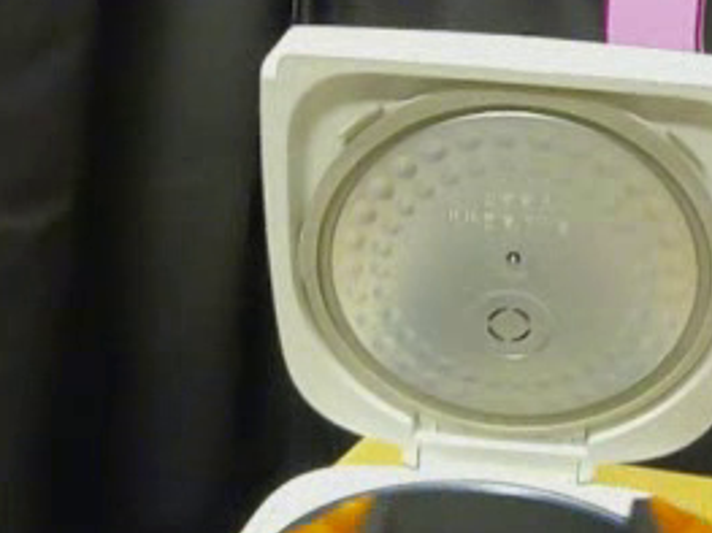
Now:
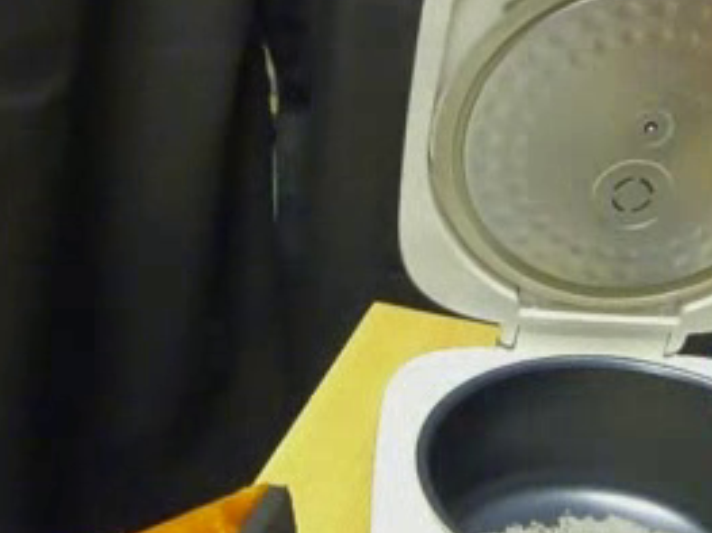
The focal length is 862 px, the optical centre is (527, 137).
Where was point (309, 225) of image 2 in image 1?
hidden
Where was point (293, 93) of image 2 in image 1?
hidden
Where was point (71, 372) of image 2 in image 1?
[94, 466]
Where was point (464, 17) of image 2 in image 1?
[307, 152]
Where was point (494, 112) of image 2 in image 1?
[355, 244]
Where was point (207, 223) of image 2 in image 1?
[230, 334]
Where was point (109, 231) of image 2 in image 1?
[131, 339]
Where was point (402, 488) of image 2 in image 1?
out of view
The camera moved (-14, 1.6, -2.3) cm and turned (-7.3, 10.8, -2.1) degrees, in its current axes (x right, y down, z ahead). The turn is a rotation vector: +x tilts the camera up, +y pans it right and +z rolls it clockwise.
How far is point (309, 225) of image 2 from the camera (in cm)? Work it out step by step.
Match in image 1: hidden, so can't triangulate
Depth by eye ≈ 85.2 cm
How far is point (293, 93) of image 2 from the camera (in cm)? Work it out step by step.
Match in image 1: hidden, so can't triangulate
Depth by eye ≈ 82.6 cm
